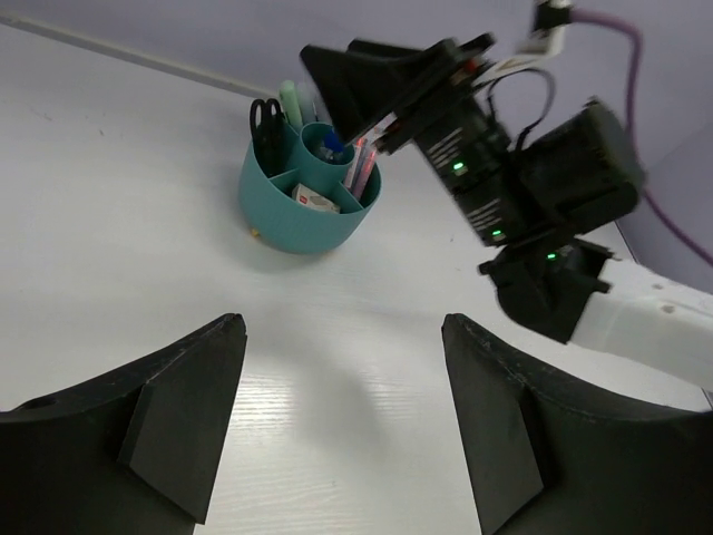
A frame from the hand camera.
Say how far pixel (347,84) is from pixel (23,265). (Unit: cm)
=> roughly 31.7 centimeters
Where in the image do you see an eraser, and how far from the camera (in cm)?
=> (312,198), 44.9 centimeters
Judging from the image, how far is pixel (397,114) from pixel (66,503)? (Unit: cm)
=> roughly 28.3 centimeters
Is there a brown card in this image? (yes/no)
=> no
